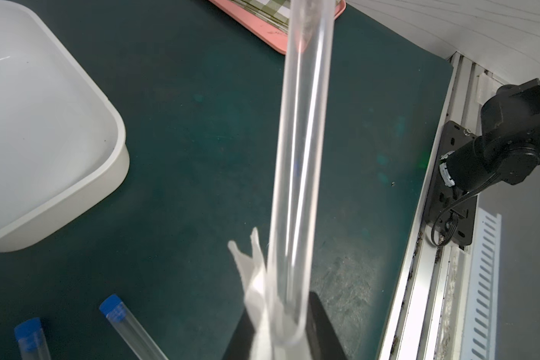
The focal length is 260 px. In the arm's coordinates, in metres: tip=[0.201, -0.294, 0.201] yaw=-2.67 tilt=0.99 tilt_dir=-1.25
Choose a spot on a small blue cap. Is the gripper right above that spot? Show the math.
Small blue cap: at (28, 331)
Spot straight below the gripper: (283, 310)
Offset right in the image: about -0.173 m
Offset up in the image: about -0.012 m
Image right, in the arm's axes = (cos(yaw), sin(yaw)) = (cos(-2.67), sin(-2.67)) = (-0.891, -0.454)
Image up, in the arm's axes = (-sin(yaw), cos(yaw)) = (0.454, -0.891)
Move = offset right * image right + offset up * image up = -0.173 * (-0.891, -0.454) + (-0.012) * (0.454, -0.891) = (0.149, 0.089) m
Goal = tip + move = (0.201, -0.294) + (0.149, 0.089) = (0.350, -0.205) m
Length of the move = sqrt(0.149^2 + 0.089^2) = 0.174 m
Lined up (within 0.02 m)? 0.174 >= 0.02, so no
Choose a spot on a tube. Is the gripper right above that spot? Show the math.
Tube: at (112, 308)
Spot straight below the gripper: (283, 310)
Offset right in the image: about -0.115 m
Offset up in the image: about 0.005 m
Image right, in the arm's axes = (cos(yaw), sin(yaw)) = (cos(-2.67), sin(-2.67)) = (-0.891, -0.454)
Image up, in the arm's axes = (-sin(yaw), cos(yaw)) = (0.454, -0.891)
Move = offset right * image right + offset up * image up = -0.115 * (-0.891, -0.454) + 0.005 * (0.454, -0.891) = (0.105, 0.048) m
Goal = tip + move = (0.201, -0.294) + (0.105, 0.048) = (0.306, -0.246) m
Length of the move = sqrt(0.105^2 + 0.048^2) = 0.115 m
Lined up (within 0.02 m)? 0.115 >= 0.02, so no
